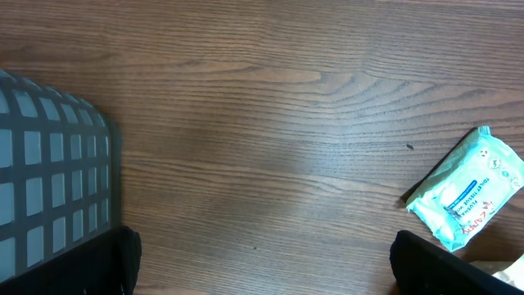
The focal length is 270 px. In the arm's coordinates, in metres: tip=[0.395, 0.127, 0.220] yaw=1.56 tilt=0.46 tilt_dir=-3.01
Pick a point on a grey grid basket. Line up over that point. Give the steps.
Grey grid basket: at (57, 201)
Spot straight below the gripper: (274, 175)
Gap right in the image ≈ -0.173 m
Gap up in the image ≈ -0.013 m
Image right, in the arm's axes = (cos(yaw), sin(yaw)) = (cos(1.56), sin(1.56)) = (0.011, 1.000)
Image up, in the arm's axes = (-sin(yaw), cos(yaw)) = (-1.000, 0.011)
Move = gap right · image right + gap up · image up = -0.173 · (0.011, 1.000) + (-0.013) · (-1.000, 0.011) = (0.011, -0.173) m
New position = tip + move = (0.395, 0.127) + (0.011, -0.173) = (0.406, -0.046) m
Distance to move = √(0.011² + (-0.173)²) = 0.173 m
Lined up before the move (within 0.02 m)? 0.173 ≥ 0.02, so no
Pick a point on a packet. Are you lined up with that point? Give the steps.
Packet: at (464, 192)
Spot straight below the gripper: (274, 175)
Gap right in the image ≈ 0.202 m
Gap up in the image ≈ -0.011 m
Image right, in the arm's axes = (cos(yaw), sin(yaw)) = (cos(1.56), sin(1.56)) = (0.011, 1.000)
Image up, in the arm's axes = (-sin(yaw), cos(yaw)) = (-1.000, 0.011)
Move = gap right · image right + gap up · image up = 0.202 · (0.011, 1.000) + (-0.011) · (-1.000, 0.011) = (0.013, 0.202) m
New position = tip + move = (0.395, 0.127) + (0.013, 0.202) = (0.408, 0.329) m
Distance to move = √(0.013² + 0.202²) = 0.202 m
Lined up (within 0.02 m)? 0.202 ≥ 0.02, so no
